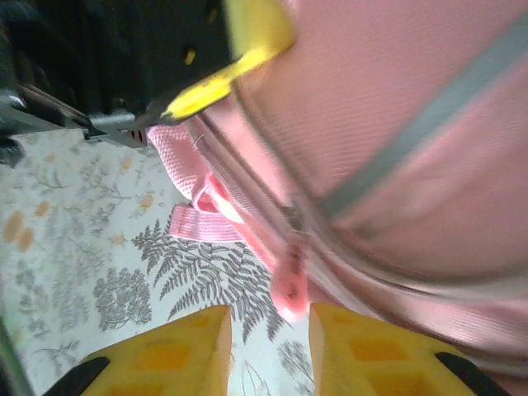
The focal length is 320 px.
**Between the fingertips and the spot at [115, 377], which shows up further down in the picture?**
The spot at [115, 377].

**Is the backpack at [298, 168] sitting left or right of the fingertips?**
Right.

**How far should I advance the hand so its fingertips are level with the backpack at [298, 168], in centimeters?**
4.9 centimeters.

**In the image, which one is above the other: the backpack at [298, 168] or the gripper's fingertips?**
The backpack at [298, 168].

